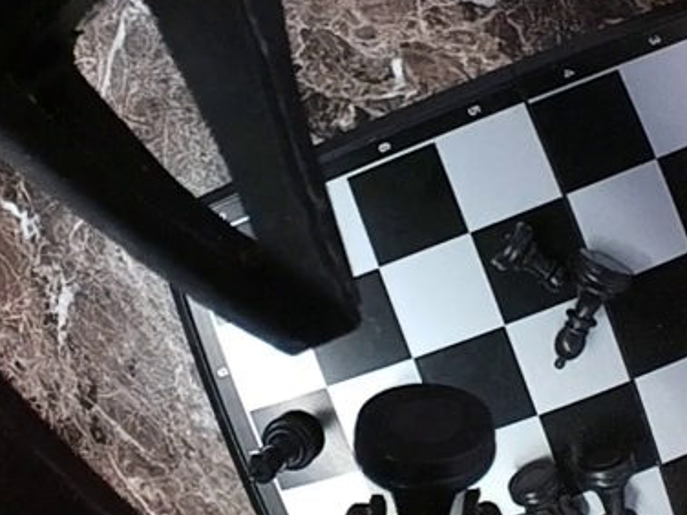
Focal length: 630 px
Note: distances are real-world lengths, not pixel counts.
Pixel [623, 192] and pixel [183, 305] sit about 0.157 meters from each other.
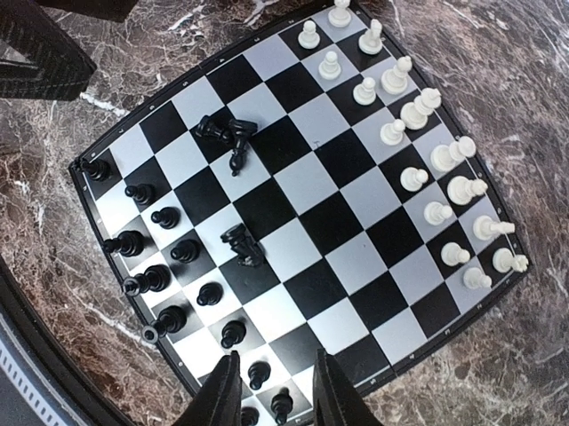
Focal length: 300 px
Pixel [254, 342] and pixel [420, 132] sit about 0.187 meters from each other.
